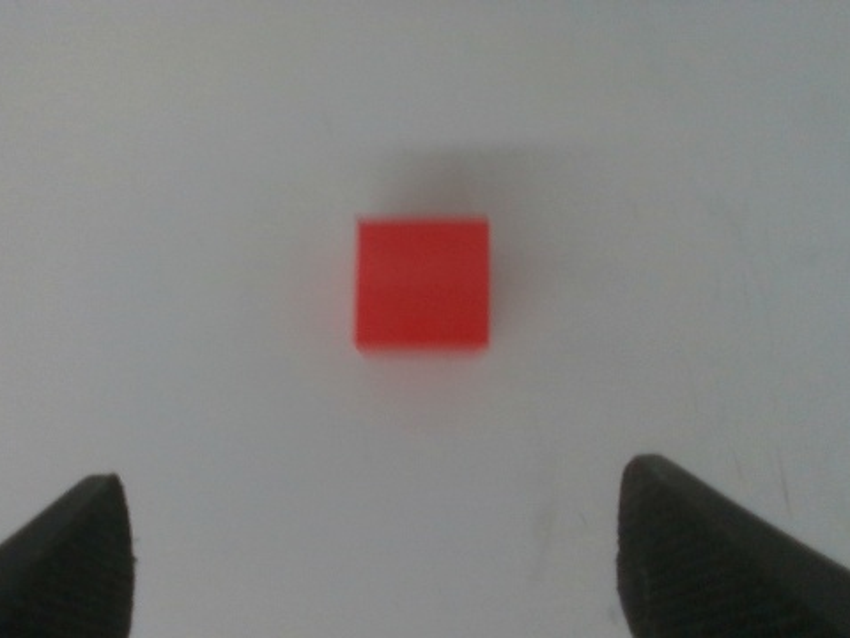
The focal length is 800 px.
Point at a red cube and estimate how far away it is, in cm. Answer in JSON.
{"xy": [424, 254], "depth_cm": 29.5}
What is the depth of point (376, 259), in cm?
29.5
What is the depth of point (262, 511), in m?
0.337
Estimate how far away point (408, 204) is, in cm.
35.2
